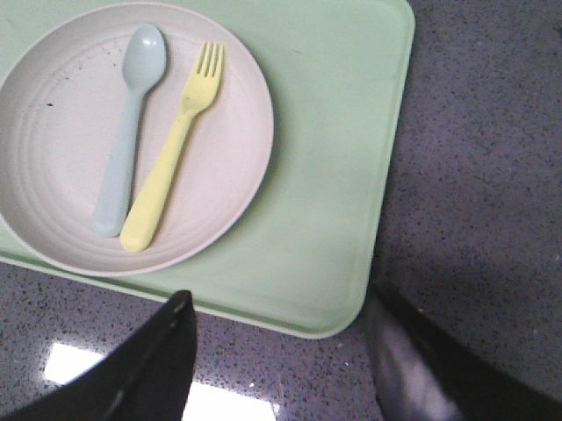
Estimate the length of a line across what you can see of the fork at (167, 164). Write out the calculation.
True span ≈ 16.3 cm
Endpoints: (130, 250), (220, 44)
Span in the image = √((220 - 130)² + (250 - 44)²) = 225 px
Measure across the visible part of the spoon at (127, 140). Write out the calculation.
True span ≈ 16.1 cm
Endpoints: (106, 236), (153, 25)
Span in the image = √((153 - 106)² + (236 - 25)²) = 216 px
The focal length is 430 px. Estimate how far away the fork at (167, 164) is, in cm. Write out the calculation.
Distance from the camera = focal length × true span / span in the image = 430 × 16.3 / 225 = 31.2 cm
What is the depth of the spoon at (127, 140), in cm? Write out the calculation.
Distance from the camera = focal length × true span / span in the image = 430 × 16.1 / 216 = 32.1 cm
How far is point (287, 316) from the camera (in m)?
0.28
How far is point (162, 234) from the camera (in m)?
0.30
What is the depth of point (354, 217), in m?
0.30
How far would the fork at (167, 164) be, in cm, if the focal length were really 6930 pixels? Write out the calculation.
Distance from the camera = focal length × true span / span in the image = 6930 × 16.3 / 225 = 502.0 cm
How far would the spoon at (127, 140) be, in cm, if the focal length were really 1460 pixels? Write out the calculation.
Distance from the camera = focal length × true span / span in the image = 1460 × 16.1 / 216 = 108.8 cm
